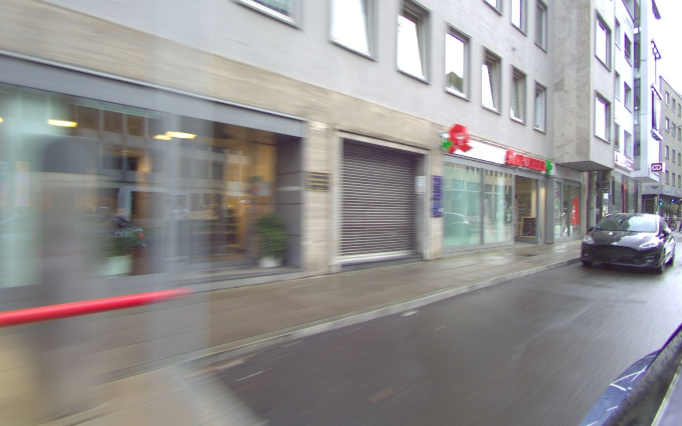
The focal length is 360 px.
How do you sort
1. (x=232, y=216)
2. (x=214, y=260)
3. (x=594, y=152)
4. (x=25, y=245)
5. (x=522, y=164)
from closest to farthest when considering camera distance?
(x=25, y=245) → (x=214, y=260) → (x=232, y=216) → (x=522, y=164) → (x=594, y=152)

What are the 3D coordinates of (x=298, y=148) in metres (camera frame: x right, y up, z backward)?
(-0.83, 1.21, -6.93)

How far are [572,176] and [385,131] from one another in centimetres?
1303

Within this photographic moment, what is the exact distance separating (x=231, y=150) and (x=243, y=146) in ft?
2.58

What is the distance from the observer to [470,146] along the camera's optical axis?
913 cm

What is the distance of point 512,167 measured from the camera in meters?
12.7

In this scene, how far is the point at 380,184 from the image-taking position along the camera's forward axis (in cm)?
863

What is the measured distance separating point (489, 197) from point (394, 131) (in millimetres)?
6000

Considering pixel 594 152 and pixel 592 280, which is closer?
pixel 592 280

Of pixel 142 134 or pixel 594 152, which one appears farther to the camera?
pixel 594 152

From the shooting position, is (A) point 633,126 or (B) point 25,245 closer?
(B) point 25,245

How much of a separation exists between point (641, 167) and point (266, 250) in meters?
30.7

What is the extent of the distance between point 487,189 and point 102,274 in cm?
1170

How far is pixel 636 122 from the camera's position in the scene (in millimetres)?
26335

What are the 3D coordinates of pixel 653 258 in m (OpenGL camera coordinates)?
(7.59, -1.06, -8.77)

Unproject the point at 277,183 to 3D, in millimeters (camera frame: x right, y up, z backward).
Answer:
(-1338, 594, -7456)

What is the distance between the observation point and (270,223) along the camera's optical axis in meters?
6.93

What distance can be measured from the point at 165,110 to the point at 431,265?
646 centimetres

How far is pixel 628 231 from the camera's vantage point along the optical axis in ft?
30.7

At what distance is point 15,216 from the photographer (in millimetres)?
4107

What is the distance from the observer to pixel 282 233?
6.95m

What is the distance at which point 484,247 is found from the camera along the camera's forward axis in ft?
37.4

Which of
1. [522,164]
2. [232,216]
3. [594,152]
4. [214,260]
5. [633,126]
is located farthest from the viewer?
[633,126]
